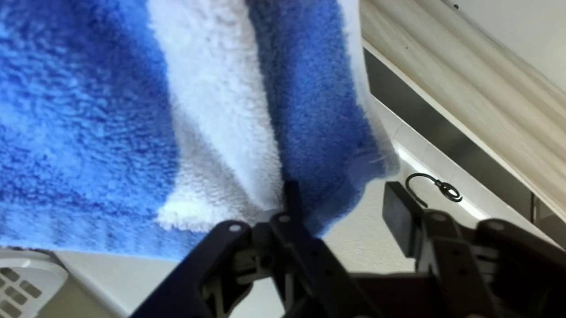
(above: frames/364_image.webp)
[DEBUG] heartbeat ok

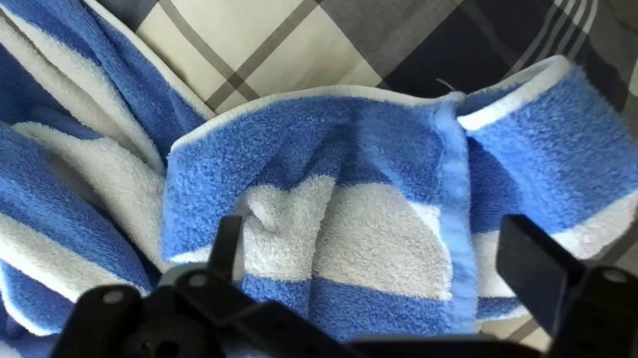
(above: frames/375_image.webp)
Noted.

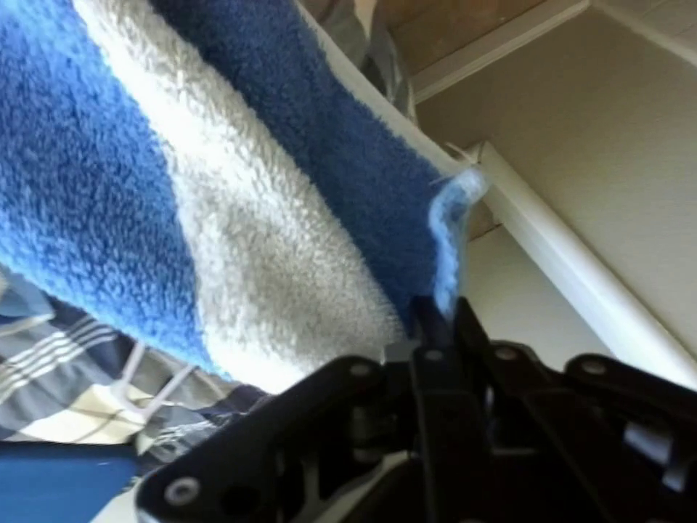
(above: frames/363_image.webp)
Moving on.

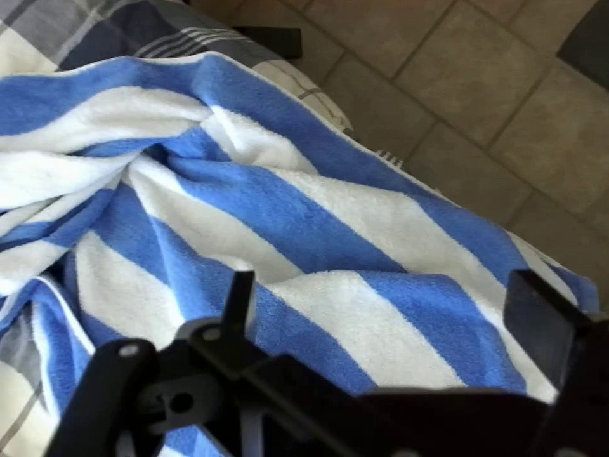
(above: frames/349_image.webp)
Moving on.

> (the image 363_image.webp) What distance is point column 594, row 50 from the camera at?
121.5 centimetres.
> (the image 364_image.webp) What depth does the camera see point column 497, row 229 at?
11.6 centimetres.
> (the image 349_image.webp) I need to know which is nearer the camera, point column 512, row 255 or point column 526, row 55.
Point column 512, row 255.
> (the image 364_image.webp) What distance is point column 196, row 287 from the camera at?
8.8 centimetres.
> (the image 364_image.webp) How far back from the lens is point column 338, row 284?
8.3 centimetres.
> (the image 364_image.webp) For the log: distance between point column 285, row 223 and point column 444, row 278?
5.6 centimetres.
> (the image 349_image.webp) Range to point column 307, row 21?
119.5 centimetres.
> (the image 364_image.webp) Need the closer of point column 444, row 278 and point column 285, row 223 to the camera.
Point column 444, row 278.
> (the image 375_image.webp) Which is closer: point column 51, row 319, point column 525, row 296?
Point column 525, row 296.
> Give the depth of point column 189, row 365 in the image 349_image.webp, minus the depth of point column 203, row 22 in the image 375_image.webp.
-21.9 centimetres.
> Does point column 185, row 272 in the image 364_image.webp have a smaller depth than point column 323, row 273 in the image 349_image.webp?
Yes.
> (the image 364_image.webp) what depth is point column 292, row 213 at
13.2 centimetres.
